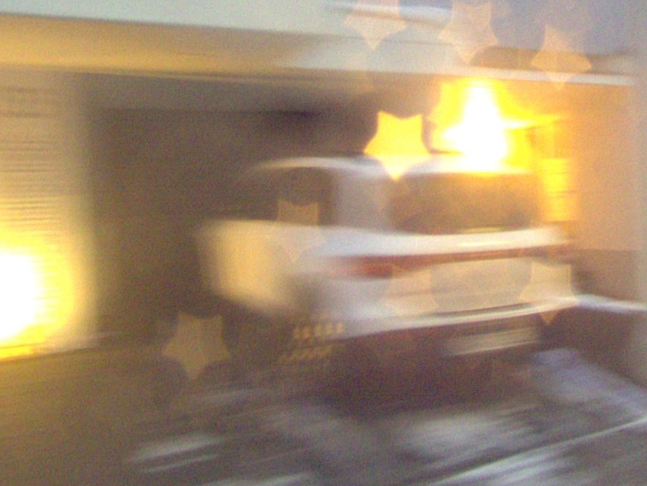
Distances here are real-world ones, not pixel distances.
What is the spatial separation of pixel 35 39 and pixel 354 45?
9.15 ft

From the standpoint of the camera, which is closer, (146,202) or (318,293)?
(318,293)

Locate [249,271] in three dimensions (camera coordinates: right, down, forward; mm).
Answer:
(-611, 234, 7076)

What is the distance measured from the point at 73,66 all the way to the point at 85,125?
2392 millimetres

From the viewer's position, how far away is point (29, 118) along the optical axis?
7074 mm

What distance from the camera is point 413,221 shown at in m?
5.05

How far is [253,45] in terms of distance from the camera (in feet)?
20.9

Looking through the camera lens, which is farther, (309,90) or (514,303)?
(309,90)

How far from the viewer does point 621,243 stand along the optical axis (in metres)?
10.1

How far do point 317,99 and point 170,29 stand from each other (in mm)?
4042

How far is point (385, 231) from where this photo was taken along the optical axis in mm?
5089

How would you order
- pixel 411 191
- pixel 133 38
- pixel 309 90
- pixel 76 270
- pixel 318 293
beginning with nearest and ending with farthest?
pixel 411 191 → pixel 318 293 → pixel 133 38 → pixel 76 270 → pixel 309 90

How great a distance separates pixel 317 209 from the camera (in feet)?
19.3

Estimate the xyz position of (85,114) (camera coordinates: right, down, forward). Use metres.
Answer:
(-2.63, -1.41, 9.43)

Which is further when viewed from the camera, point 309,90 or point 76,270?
point 309,90

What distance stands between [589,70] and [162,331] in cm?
575

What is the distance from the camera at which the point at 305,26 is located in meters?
5.82

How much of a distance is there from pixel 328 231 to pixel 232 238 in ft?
6.79

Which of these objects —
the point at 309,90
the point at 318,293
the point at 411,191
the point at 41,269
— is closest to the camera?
the point at 411,191

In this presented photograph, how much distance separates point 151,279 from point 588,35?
645cm

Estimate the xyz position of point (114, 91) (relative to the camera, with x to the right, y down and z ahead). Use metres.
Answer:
(-2.10, -1.50, 8.51)

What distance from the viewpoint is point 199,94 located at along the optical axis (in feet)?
29.1

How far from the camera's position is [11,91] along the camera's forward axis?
23.0 ft
